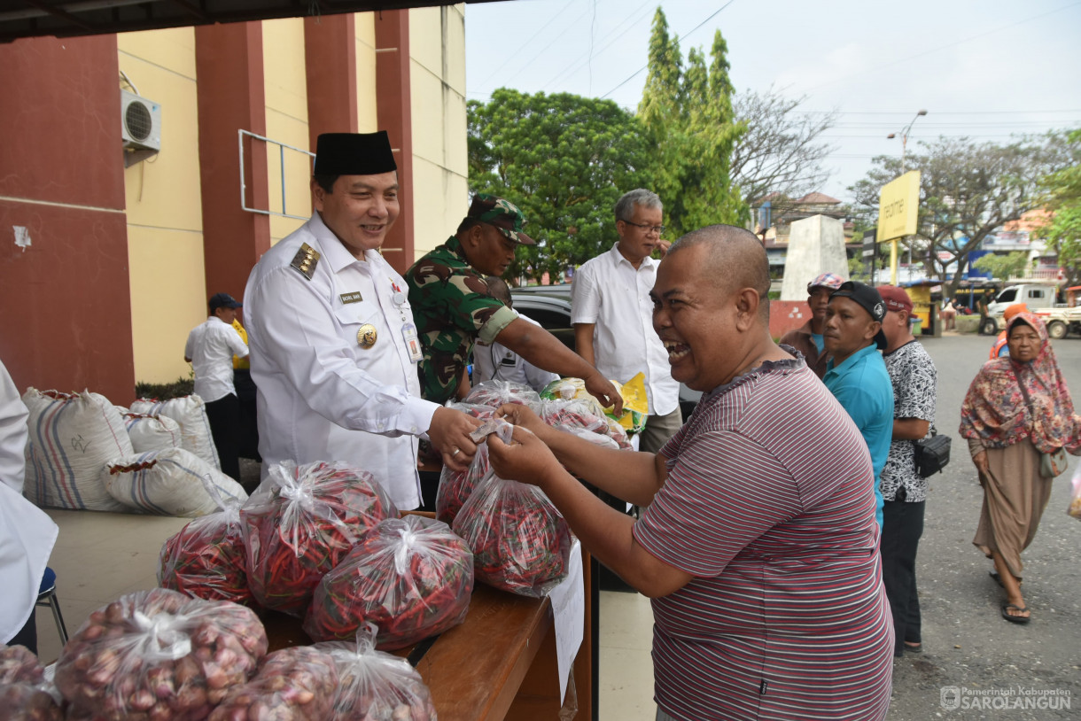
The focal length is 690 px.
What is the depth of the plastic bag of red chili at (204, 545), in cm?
145.8
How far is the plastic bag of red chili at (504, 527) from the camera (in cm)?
166.6
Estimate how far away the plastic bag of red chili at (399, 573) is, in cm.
135.4
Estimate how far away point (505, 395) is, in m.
2.578
